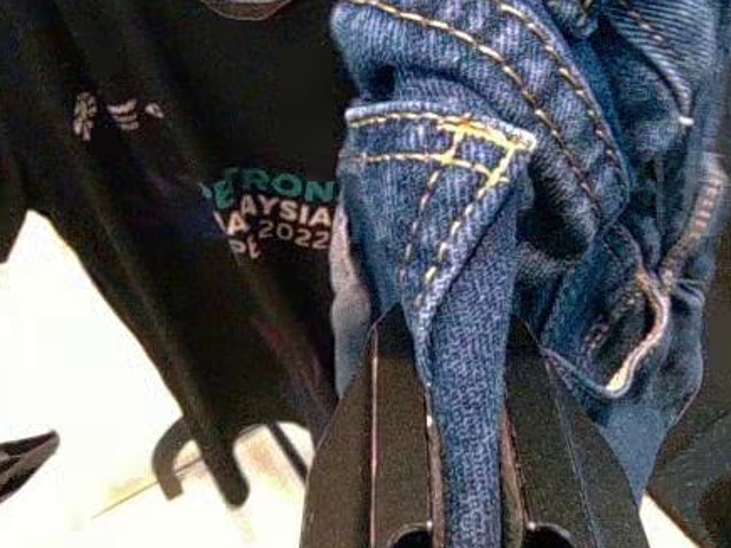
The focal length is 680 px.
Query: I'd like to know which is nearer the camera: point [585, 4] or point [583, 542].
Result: Point [583, 542]
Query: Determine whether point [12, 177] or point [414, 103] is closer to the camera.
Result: Point [414, 103]
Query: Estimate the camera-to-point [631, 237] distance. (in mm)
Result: Approx. 124mm
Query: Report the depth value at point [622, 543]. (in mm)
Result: Approx. 68mm
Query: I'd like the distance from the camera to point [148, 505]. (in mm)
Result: Approx. 953mm
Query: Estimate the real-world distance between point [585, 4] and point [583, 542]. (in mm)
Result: Approx. 71mm
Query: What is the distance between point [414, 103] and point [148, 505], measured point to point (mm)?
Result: Approx. 977mm
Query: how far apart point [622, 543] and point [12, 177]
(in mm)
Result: Approx. 482mm
